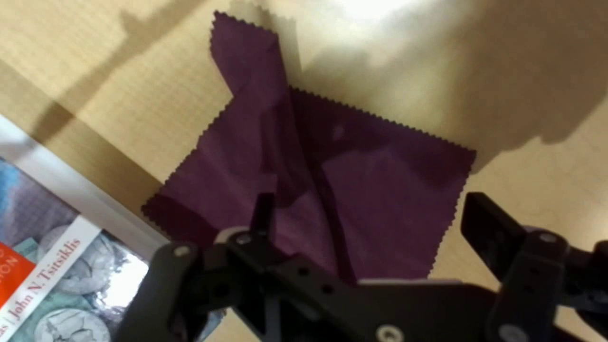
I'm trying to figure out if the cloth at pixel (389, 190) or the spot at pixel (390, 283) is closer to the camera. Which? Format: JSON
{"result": "spot at pixel (390, 283)"}
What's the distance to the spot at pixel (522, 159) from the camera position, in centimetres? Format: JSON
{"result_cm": 19.4}
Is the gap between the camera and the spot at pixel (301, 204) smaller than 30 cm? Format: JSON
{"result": true}
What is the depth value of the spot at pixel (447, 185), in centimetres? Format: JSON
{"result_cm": 19.2}
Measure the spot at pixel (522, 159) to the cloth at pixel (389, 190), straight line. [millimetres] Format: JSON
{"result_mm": 77}
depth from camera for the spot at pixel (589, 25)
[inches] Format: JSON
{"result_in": 7.1}
